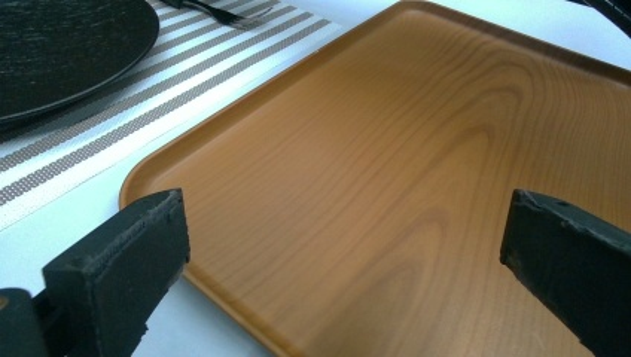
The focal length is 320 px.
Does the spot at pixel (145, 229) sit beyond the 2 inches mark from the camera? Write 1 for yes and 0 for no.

1

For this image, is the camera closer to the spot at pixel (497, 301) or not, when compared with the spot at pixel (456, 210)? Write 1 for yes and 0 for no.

1

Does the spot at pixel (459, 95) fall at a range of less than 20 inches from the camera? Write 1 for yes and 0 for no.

1

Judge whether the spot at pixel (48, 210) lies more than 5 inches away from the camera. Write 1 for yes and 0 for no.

1

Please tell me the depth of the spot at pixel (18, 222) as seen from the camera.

About 6.2 inches.

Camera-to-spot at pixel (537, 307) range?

About 5.9 inches.

